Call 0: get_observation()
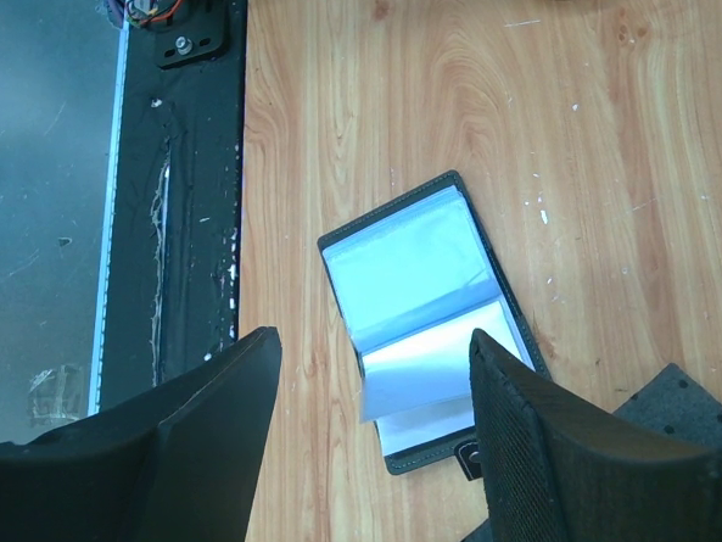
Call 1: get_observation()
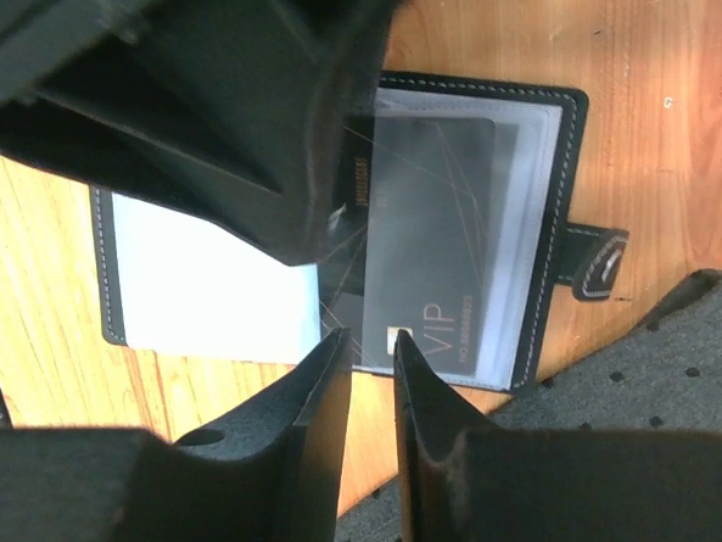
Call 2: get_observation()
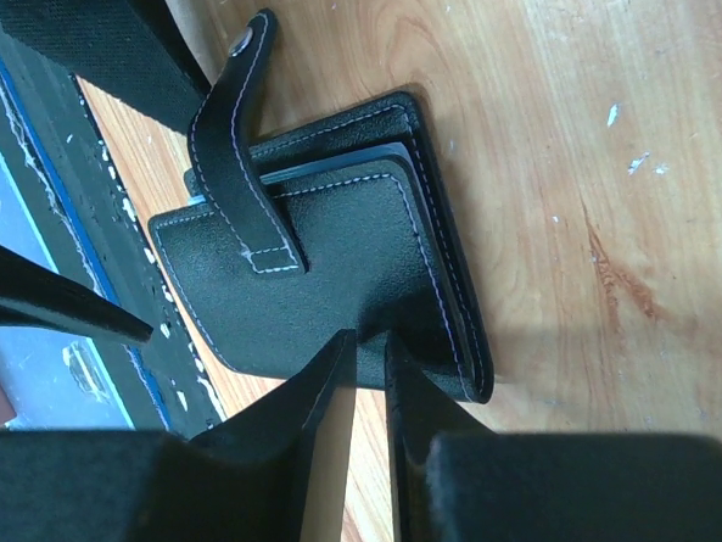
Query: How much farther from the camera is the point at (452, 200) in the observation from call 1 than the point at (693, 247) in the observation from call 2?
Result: 6.4 cm.
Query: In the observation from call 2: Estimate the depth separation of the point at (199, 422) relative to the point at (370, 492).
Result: Around 8.5 cm.
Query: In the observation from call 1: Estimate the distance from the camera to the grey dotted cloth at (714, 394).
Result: Around 16.1 cm.
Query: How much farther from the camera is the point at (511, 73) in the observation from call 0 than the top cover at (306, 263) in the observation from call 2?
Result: 18.2 cm.
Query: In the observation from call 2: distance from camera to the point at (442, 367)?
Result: Around 13.7 cm.
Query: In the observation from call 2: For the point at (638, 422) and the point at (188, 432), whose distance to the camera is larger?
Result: The point at (188, 432).
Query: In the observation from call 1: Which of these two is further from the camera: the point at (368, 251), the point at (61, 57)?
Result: The point at (368, 251).
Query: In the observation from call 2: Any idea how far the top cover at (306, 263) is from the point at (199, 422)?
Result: Around 18.0 cm.
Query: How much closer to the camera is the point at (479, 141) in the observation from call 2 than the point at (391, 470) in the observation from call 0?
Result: 17.3 cm.
